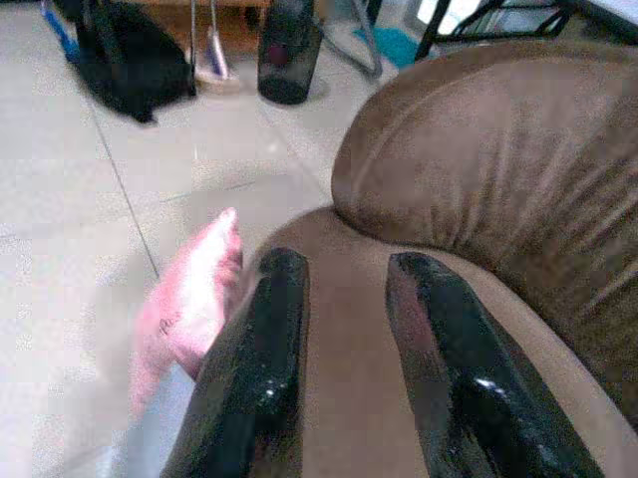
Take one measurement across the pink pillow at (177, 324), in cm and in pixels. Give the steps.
Real size ≈ 38.8 cm
Edges: (131, 404), (237, 221)
Size in pixels = √((237 − 131)² + (404 − 221)²) = 211 px
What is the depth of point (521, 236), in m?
0.62
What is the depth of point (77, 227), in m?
1.00
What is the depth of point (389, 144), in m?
0.57
